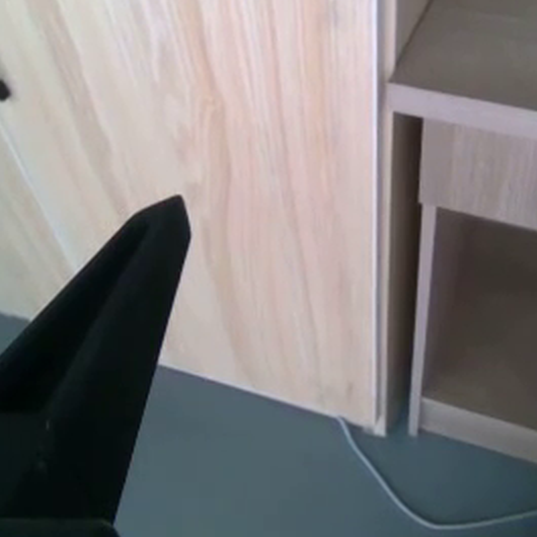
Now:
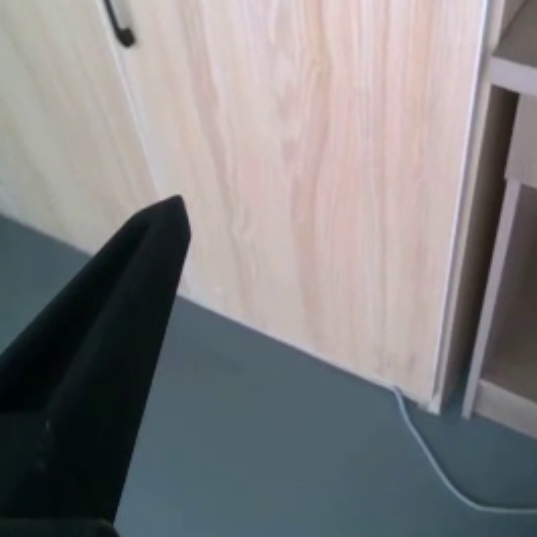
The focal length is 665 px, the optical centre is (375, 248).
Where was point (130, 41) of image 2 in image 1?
[5, 93]
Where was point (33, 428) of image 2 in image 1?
on the gripper
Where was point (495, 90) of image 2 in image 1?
[397, 117]
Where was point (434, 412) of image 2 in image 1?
[380, 434]
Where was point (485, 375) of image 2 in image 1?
[426, 394]
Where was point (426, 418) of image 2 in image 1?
[373, 441]
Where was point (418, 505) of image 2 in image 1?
[374, 534]
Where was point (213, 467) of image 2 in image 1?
[156, 525]
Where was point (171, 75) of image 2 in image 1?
[55, 126]
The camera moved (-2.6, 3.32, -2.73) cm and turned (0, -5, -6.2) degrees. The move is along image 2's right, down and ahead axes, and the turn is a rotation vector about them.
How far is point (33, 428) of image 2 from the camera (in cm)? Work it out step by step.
In image 1: it moves with the camera, so can't triangulate
Estimated depth ≈ 7.9 cm
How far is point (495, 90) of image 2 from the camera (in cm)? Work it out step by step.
In image 1: (397, 117)
Lens distortion: small
With the camera's turn undone = (397, 117) rotated by (0, 5, 6.2) degrees = (469, 122)
Disparity in y = 122 − 90 = 32 px
Pixels from centre = 122 − 248 = -126 px
Depth = (focal length × move down − pixels from centre × move ahead) / disparity = (665 × 3.32 − (-126) × (-2.73)) / 32 = (2207.8 − 343.98) / 32 = 1863.82 / 32 = 58.2 cm
